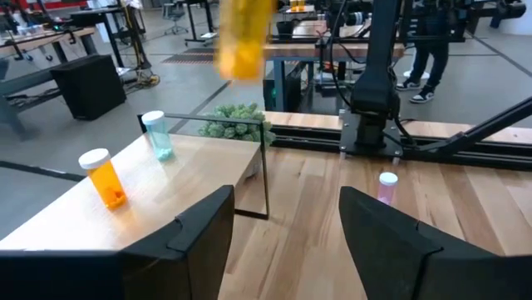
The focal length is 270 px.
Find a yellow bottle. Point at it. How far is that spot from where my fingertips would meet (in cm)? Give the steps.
Where the fingertips would meet: at (292, 199), depth ~ 11.0 cm
Yellow bottle: at (95, 161), depth ~ 26.0 cm
Forward = object depth - fingertip depth = 26.0 - 11.0 = 15.0 cm
Right of the fingertips ~ -17.8 cm
Down from the fingertips ~ -1.0 cm
Total distance = sqrt(forward**2 + right**2 + down**2) = sqrt(15.0**2 + (-17.8)**2 + (-1.0)**2) = 23.3 cm
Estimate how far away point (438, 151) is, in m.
0.529
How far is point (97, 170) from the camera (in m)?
0.265
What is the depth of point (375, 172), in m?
0.530
